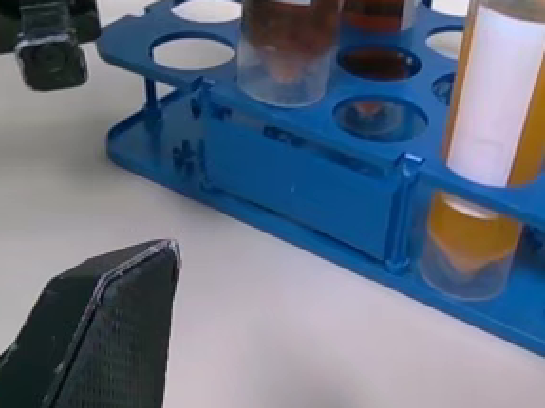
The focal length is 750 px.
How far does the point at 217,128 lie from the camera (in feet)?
0.738

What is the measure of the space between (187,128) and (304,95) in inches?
2.73

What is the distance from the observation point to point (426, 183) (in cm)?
19.2

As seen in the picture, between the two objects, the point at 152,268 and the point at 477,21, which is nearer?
the point at 152,268

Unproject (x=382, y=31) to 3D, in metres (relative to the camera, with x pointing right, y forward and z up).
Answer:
(0.038, 0.257, 0.059)

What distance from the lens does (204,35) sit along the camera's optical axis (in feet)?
0.822

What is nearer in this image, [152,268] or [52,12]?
[152,268]

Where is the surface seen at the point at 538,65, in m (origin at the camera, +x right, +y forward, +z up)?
(0.059, 0.165, 0.031)

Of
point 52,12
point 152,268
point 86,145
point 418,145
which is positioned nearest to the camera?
point 152,268

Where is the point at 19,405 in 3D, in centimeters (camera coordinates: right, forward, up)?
(-2.2, 6.5, -1.7)

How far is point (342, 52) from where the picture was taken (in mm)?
246

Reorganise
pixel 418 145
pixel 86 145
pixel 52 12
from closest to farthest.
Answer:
pixel 52 12
pixel 418 145
pixel 86 145

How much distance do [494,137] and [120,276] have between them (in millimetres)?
118

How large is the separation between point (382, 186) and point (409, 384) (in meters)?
0.053

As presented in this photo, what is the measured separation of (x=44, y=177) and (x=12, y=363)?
194mm

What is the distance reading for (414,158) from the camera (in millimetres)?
193

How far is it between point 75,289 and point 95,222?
6.34 inches

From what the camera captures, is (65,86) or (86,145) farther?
(86,145)

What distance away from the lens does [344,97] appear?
21.9cm

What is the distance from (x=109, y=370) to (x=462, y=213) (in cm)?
13.3

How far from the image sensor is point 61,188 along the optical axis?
25.2 centimetres

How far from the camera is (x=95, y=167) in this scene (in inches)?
10.28

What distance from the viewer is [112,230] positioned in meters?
0.236
